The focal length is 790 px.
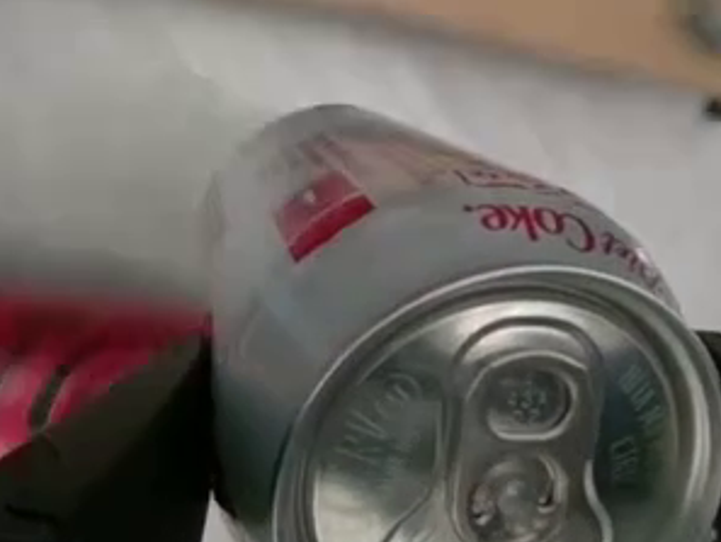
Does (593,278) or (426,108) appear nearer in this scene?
(593,278)

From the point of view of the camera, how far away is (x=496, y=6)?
249mm

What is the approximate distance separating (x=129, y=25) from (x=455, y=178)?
0.669ft

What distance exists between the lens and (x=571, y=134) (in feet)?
1.015

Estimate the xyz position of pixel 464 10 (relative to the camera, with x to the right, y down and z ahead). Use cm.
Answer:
(3.3, -8.2, 24.7)

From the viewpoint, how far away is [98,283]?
0.918ft

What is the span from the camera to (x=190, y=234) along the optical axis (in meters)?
0.284

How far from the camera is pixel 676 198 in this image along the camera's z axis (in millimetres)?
325

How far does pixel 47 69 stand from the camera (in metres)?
0.263

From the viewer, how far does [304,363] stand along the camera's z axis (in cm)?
8.2

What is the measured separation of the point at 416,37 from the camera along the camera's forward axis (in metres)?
0.289

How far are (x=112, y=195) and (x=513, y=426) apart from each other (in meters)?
0.219

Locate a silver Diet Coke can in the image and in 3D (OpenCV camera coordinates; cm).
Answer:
(455, 404), at (1.0, 1.4, 8.4)

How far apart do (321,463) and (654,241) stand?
0.907 ft

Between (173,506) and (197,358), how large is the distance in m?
0.020

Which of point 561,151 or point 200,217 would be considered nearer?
point 200,217

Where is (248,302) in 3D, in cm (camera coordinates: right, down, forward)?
(-1.4, 0.4, 9.8)

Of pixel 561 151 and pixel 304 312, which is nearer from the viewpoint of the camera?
pixel 304 312
